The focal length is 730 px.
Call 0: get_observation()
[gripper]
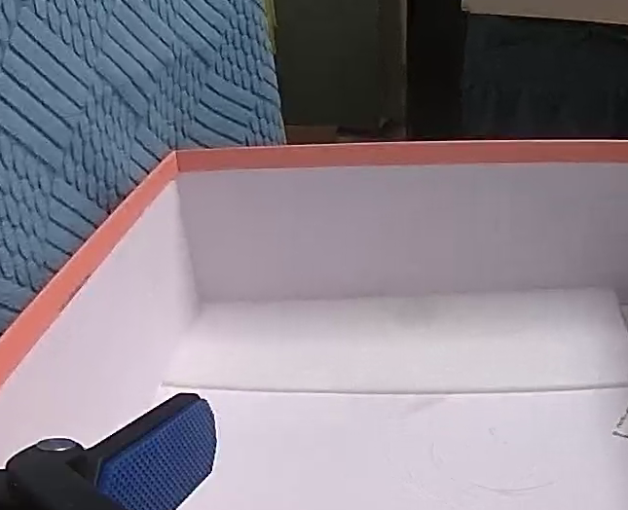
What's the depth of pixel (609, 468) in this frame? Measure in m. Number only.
0.335

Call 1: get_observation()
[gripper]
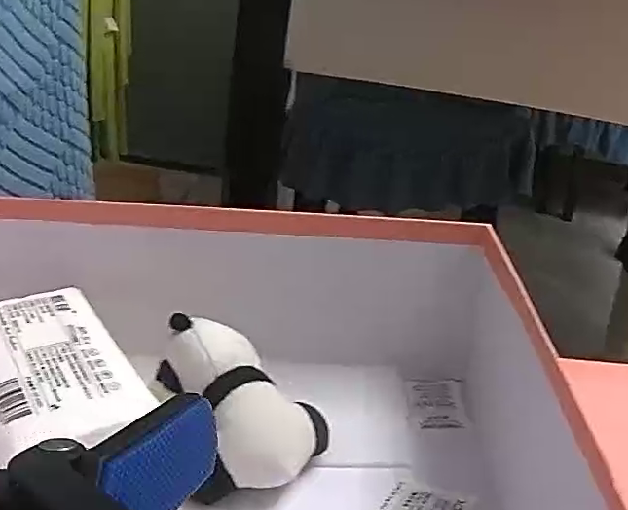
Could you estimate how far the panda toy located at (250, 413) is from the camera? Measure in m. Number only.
0.371

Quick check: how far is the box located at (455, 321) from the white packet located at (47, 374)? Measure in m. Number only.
0.256

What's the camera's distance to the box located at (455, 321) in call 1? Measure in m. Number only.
0.467

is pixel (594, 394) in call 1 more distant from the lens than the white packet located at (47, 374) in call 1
yes

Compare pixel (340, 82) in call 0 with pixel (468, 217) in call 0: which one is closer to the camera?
pixel (468, 217) in call 0

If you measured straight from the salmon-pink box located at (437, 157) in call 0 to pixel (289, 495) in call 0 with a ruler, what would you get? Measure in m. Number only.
0.219

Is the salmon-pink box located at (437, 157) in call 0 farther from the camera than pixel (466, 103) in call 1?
no

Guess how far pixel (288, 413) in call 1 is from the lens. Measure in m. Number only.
0.381

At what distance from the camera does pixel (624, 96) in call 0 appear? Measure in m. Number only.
1.166

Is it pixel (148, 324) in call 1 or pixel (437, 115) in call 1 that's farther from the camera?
pixel (437, 115) in call 1

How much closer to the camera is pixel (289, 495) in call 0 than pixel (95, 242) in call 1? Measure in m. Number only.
0.101

